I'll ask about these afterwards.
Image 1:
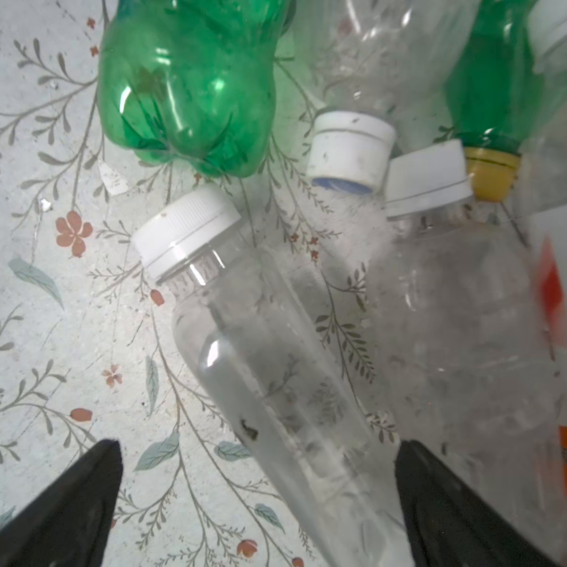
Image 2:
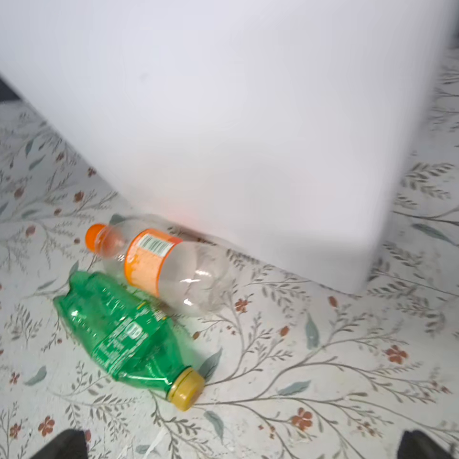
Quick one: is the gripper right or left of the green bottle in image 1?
left

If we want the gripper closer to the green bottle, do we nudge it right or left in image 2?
left

